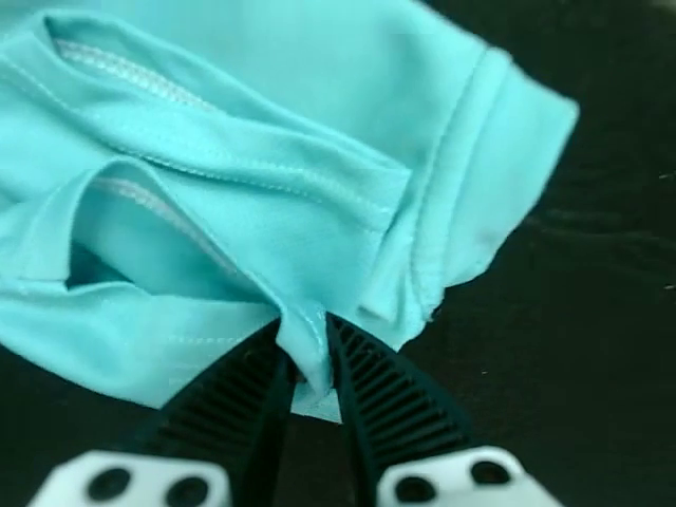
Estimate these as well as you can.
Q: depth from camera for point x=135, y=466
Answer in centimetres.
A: 7.5 centimetres
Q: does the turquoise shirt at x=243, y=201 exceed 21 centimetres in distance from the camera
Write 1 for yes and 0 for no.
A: 0
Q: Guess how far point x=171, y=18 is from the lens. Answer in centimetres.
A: 12.7 centimetres
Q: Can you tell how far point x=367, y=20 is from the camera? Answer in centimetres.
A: 12.8 centimetres
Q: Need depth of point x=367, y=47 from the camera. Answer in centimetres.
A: 13.0 centimetres
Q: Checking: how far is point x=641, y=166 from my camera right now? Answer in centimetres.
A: 15.4 centimetres
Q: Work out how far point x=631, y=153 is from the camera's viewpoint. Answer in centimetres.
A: 15.2 centimetres
